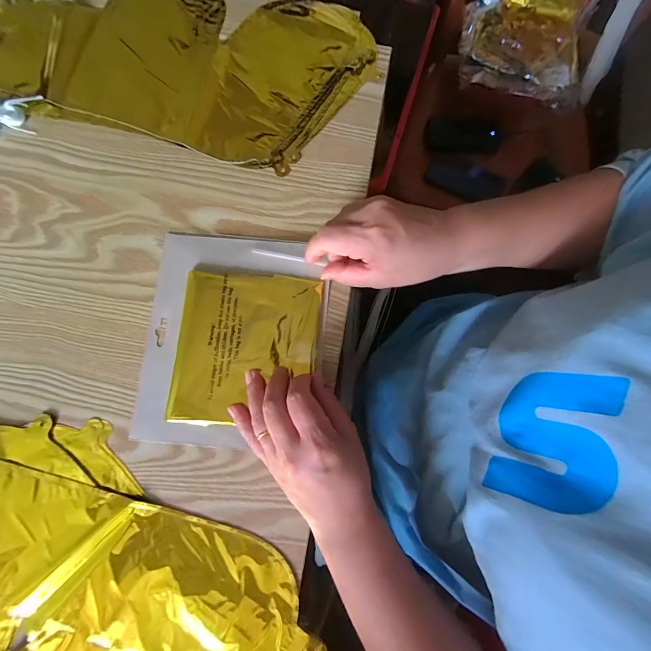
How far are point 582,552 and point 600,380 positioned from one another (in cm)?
8.3

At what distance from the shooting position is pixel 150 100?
35.7 cm

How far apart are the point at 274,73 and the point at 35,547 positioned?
1.661ft

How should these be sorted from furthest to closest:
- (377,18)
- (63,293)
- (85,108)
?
(377,18) > (85,108) > (63,293)

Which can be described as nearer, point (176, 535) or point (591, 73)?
point (176, 535)

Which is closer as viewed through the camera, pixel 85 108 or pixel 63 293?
pixel 63 293

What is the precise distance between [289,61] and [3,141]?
31.4 centimetres

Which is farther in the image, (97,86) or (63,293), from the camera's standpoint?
(97,86)

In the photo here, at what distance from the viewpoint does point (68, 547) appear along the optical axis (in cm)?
27.6

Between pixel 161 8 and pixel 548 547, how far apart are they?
60.1 cm

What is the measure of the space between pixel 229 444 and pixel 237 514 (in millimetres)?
59

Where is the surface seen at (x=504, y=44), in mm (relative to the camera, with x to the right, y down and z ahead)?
(365, -574, 679)

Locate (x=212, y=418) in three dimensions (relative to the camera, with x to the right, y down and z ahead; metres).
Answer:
(-0.100, 0.083, 0.296)

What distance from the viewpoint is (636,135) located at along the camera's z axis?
61.24 inches

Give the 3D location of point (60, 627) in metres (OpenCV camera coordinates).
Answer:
(-0.214, 0.244, 0.270)

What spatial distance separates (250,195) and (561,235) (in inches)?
11.44

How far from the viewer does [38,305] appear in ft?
1.042

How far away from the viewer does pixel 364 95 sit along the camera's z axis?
1.198 ft

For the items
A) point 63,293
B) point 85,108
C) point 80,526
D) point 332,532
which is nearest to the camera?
point 332,532

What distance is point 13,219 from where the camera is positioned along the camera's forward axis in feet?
1.087

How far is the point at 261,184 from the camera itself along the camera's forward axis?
343 mm

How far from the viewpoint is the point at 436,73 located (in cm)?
83.9

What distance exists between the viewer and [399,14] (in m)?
0.748
